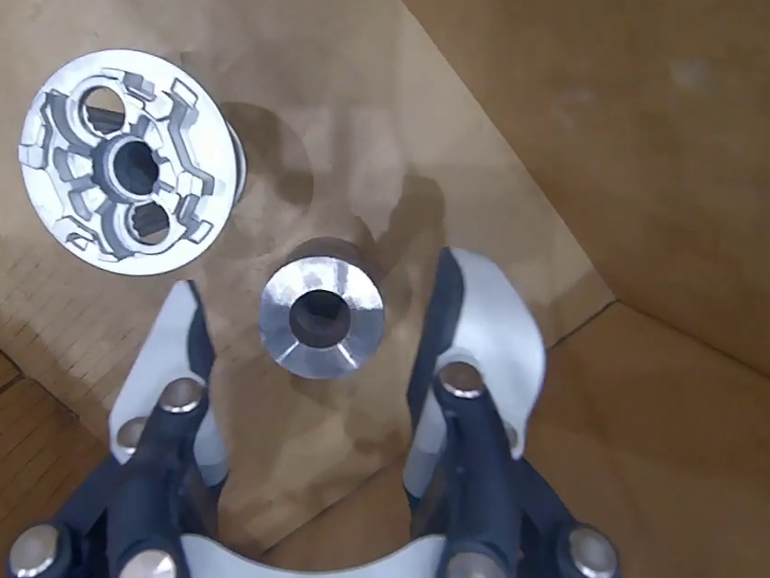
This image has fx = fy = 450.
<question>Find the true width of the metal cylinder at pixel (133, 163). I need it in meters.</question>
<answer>Maybe 0.060 m.</answer>
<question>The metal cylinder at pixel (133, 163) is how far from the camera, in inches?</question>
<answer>Close to 5.0 in.</answer>
